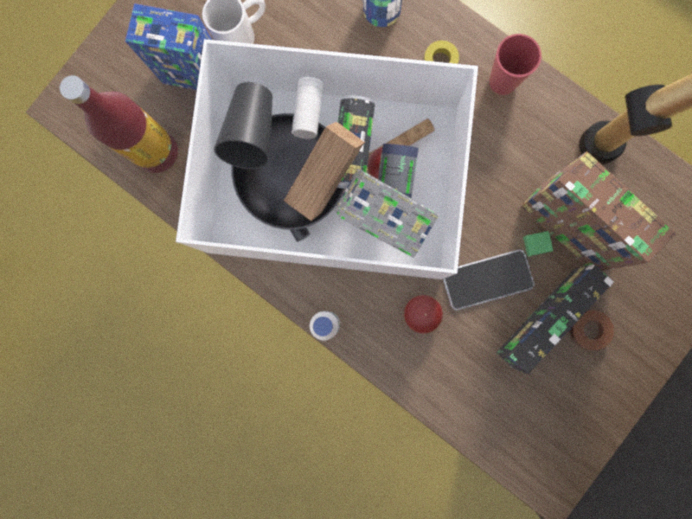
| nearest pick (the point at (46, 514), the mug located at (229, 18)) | mug located at (229, 18) |
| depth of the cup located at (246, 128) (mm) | 844 |
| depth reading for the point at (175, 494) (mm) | 1880 |
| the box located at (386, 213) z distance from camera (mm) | 817 |
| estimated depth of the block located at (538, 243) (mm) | 985 |
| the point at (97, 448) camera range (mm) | 1899 |
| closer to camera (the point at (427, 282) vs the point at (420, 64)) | point at (420, 64) |
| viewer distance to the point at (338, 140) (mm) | 822 |
